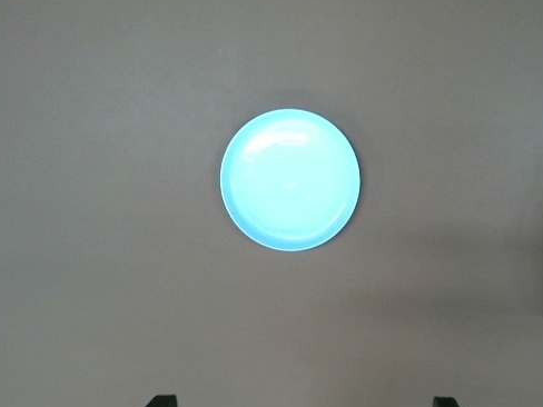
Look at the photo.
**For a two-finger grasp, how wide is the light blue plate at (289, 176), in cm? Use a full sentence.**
The physical width of the light blue plate at (289, 176) comes out to 18 cm.

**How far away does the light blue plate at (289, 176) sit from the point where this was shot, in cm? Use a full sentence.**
The distance from the camera to the light blue plate at (289, 176) is 58 cm.

